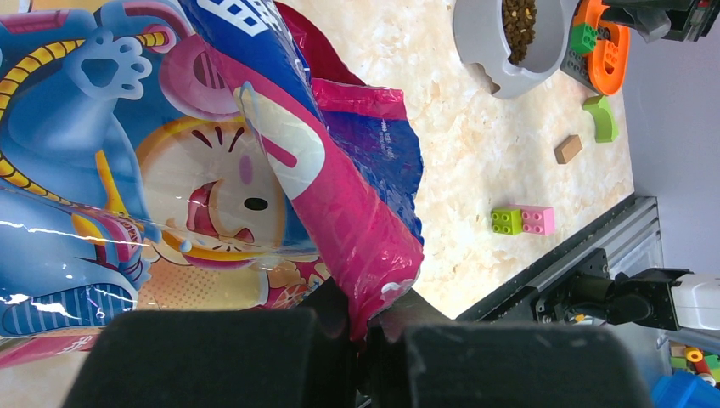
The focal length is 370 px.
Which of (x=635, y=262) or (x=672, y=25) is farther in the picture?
(x=635, y=262)

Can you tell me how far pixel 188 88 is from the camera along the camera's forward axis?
0.159 m

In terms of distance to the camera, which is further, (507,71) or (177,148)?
(507,71)

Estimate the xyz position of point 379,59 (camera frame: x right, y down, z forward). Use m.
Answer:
(0.014, -0.154, 0.389)

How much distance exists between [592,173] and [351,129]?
1.909ft

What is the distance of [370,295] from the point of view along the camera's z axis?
0.085 meters

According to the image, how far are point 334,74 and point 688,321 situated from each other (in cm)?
51.6

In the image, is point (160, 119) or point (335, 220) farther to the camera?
point (160, 119)

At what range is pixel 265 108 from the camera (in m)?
0.087

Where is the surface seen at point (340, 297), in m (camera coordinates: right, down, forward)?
(-0.006, 0.022, 0.088)

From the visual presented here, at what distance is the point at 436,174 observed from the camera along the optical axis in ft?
1.441

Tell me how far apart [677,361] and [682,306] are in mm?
491

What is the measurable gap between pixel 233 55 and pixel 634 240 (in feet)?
2.680

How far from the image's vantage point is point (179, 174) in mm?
163

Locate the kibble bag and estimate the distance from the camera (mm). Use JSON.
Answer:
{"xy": [170, 170], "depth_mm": 162}

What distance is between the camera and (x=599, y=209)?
2.066 feet

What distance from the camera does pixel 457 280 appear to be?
467mm

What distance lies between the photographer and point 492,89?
0.479 m
